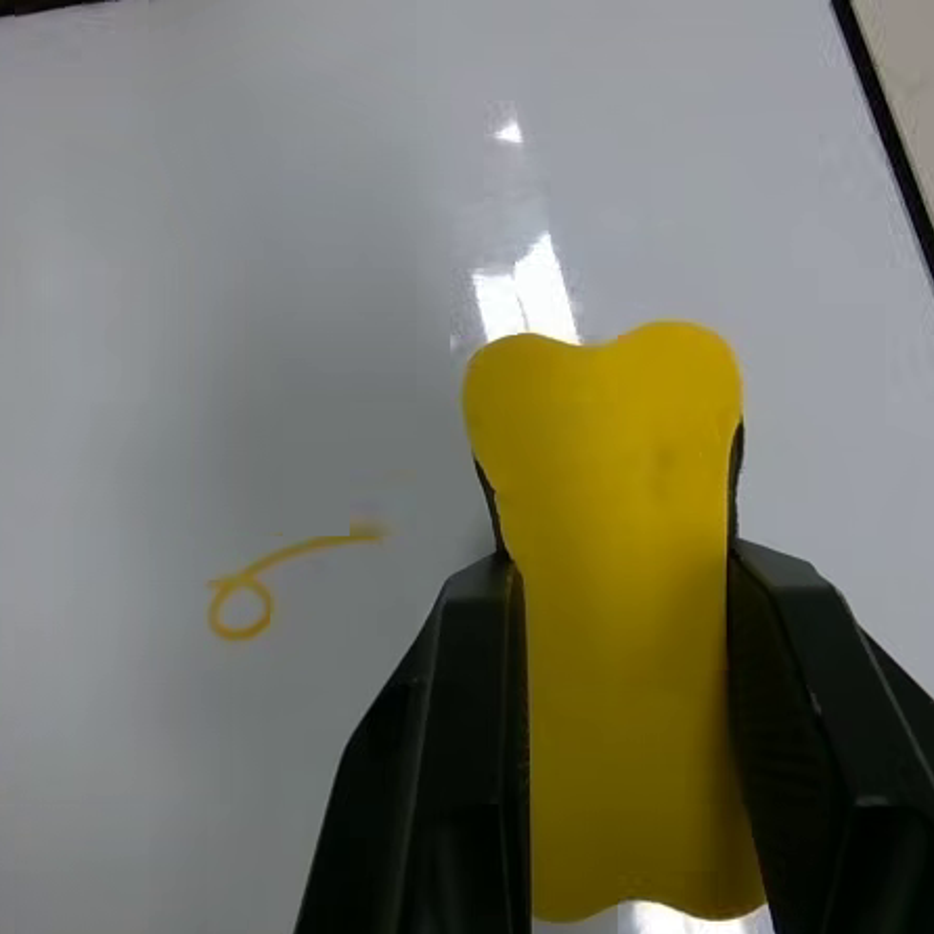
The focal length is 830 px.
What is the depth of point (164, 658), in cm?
14.4
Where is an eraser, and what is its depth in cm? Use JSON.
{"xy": [627, 608], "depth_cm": 9.2}
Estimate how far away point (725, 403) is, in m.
0.098
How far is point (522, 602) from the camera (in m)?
0.091
